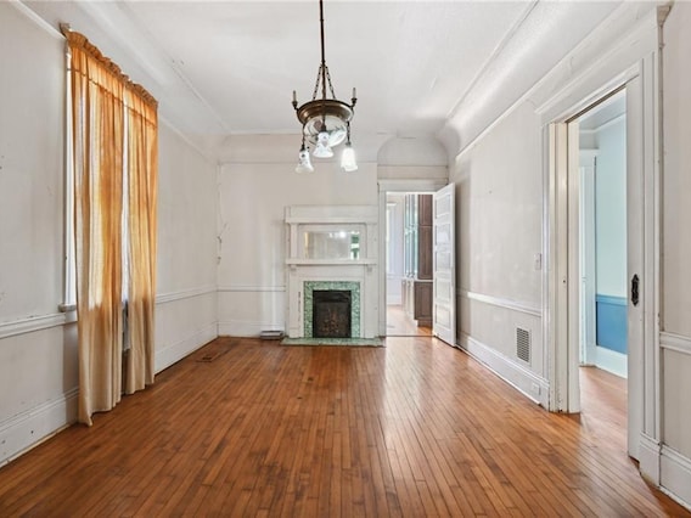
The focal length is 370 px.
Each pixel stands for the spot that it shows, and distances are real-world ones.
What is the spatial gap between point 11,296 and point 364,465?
233 cm

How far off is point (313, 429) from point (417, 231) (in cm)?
553

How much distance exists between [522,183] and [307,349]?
330 centimetres

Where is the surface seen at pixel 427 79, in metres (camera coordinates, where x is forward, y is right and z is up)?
(3.97, 0.87, 1.92)

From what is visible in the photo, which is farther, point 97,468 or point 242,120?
point 242,120

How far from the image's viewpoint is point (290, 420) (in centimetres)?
273

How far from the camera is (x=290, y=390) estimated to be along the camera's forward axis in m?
3.37

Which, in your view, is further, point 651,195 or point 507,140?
point 507,140

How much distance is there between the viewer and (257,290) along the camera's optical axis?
575cm

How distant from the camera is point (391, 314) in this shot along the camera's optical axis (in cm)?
859

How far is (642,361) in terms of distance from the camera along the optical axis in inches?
84.4

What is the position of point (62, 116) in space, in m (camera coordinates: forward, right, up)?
(2.49, -2.00, 1.01)

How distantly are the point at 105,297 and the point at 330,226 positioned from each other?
347cm

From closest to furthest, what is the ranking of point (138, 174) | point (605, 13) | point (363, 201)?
point (605, 13), point (138, 174), point (363, 201)

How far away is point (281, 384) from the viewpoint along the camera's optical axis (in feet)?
11.6

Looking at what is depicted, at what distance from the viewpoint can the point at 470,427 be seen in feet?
8.85

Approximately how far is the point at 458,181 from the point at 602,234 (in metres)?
1.88

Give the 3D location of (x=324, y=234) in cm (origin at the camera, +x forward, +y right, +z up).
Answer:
(571, -34, 39)

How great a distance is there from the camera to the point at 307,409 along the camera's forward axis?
9.66 feet

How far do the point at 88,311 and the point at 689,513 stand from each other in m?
3.63

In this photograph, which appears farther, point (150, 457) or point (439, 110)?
point (439, 110)

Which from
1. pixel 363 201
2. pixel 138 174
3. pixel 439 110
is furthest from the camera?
pixel 363 201

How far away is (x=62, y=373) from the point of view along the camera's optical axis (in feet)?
8.13
